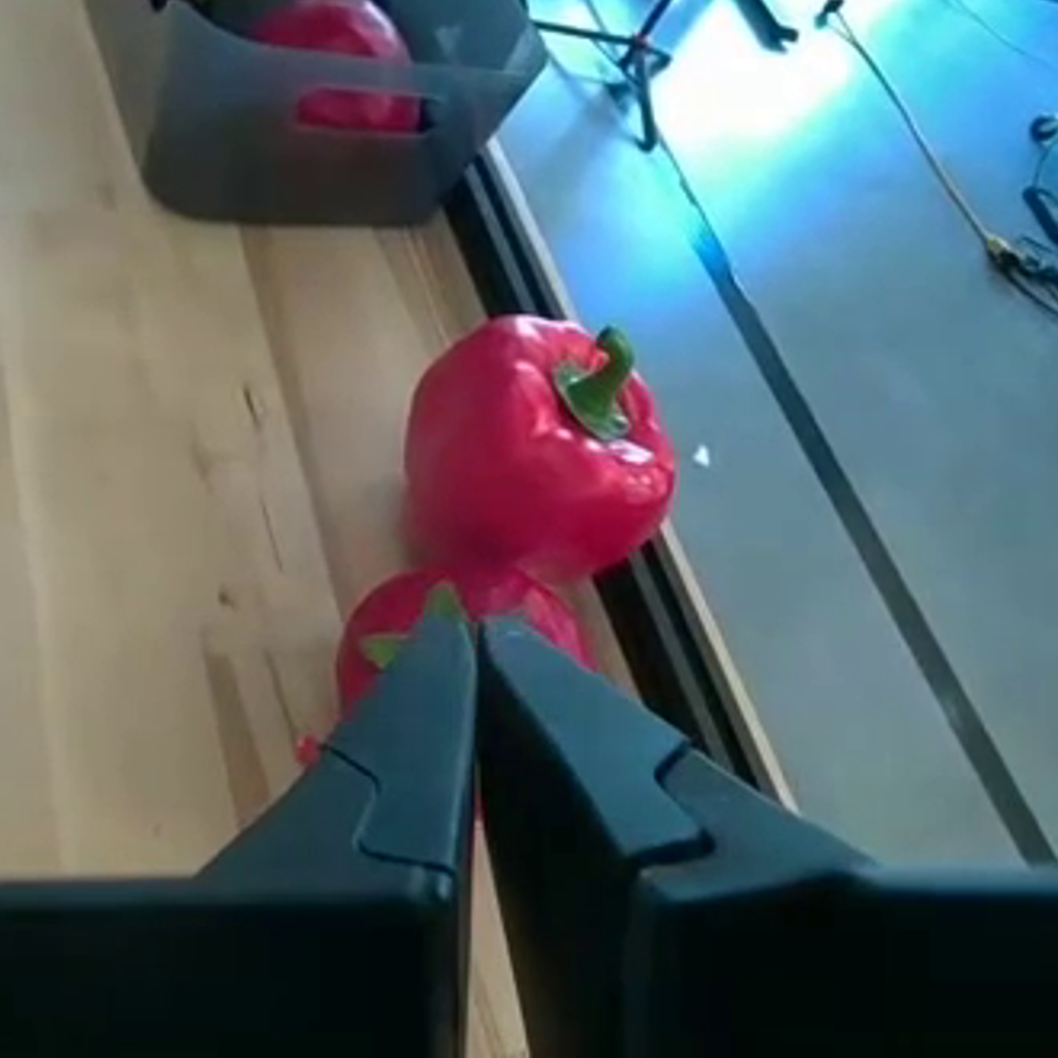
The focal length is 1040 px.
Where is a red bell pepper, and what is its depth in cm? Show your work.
Position in the image: (537, 456)
Edge pixels: (409, 439), (675, 461)
Size in pixels = √((675 − 409)² + (461 − 439)²) = 267 px
True size ≈ 7.7 cm
Distance = focal length × true size ÷ size in pixels = 1040 × 7.7 ÷ 267 = 30.0 cm
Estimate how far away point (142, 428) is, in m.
0.323
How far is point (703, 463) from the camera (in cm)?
175.2
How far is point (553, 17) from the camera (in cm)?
245.5
